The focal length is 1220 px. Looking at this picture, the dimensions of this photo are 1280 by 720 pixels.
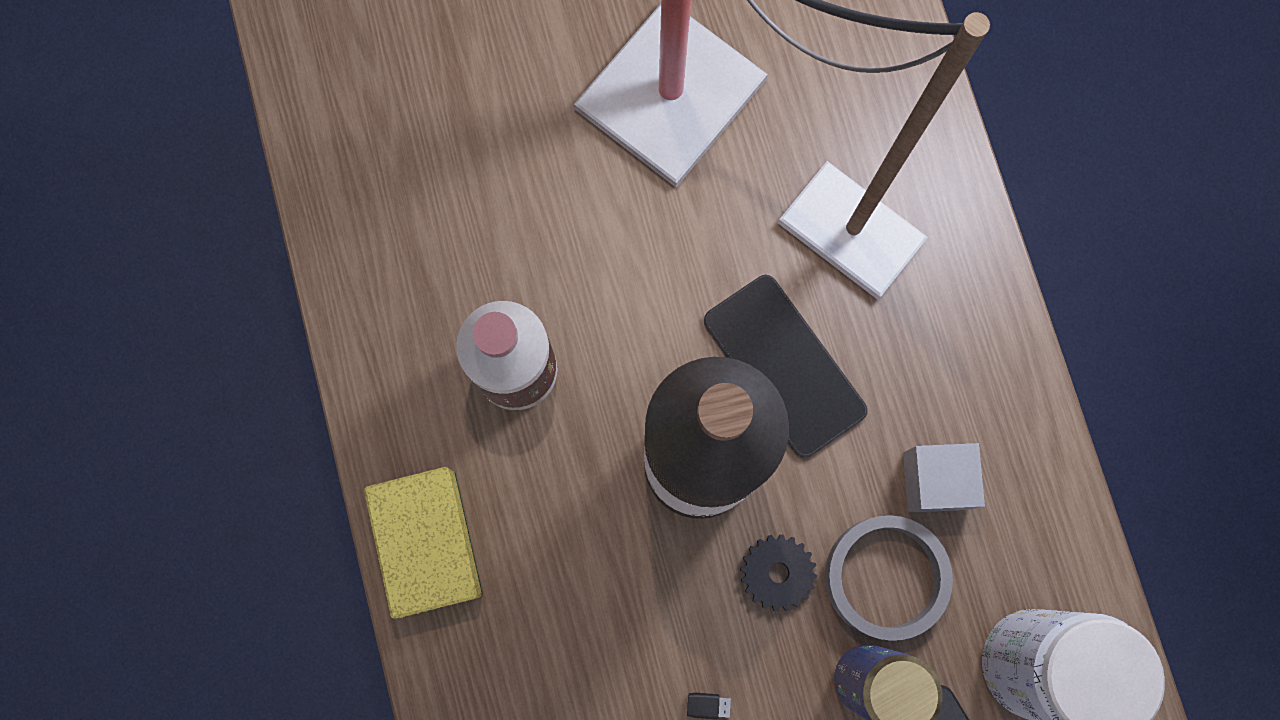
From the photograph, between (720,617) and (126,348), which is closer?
(720,617)

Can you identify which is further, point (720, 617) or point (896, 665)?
point (720, 617)

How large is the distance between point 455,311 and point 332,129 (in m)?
0.189

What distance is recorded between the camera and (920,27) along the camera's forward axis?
0.663 meters

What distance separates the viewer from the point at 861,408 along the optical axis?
3.187ft

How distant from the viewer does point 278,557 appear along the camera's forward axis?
1772 mm

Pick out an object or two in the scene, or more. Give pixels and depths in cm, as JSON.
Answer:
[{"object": "block", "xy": [943, 478], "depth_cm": 92.2}]

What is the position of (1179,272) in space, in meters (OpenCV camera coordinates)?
(0.817, -0.132, 1.846)

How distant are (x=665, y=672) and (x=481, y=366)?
0.283 metres

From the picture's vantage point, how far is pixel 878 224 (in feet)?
3.252

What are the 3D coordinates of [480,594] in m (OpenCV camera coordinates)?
(-0.123, 0.181, 0.940)

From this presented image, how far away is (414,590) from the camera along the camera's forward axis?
0.917m

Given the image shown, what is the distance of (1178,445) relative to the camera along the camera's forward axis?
1.800 meters

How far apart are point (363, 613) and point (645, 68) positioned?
1.041 meters

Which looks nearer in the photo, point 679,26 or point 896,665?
point 896,665

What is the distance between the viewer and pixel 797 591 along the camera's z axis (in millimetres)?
945

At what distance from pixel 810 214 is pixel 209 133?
122.5 centimetres

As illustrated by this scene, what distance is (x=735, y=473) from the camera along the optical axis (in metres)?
0.715
